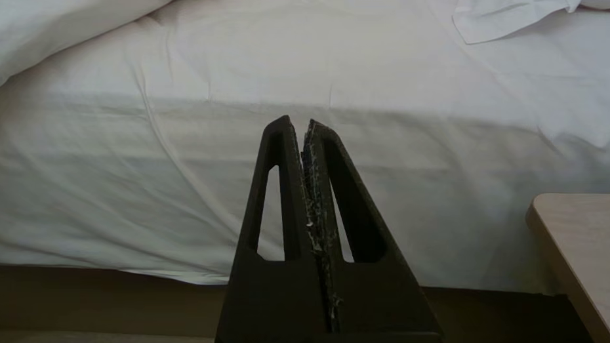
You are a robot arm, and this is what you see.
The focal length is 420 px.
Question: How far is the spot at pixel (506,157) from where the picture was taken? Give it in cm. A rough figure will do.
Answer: About 39 cm

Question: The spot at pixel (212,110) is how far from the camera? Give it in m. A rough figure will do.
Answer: About 0.39 m

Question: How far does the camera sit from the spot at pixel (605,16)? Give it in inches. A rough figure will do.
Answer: About 18 in

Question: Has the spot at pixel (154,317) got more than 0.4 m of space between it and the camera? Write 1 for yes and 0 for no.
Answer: 1

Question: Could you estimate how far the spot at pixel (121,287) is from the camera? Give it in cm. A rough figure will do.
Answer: About 60 cm

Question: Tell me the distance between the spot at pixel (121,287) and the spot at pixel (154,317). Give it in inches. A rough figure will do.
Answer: About 3 in

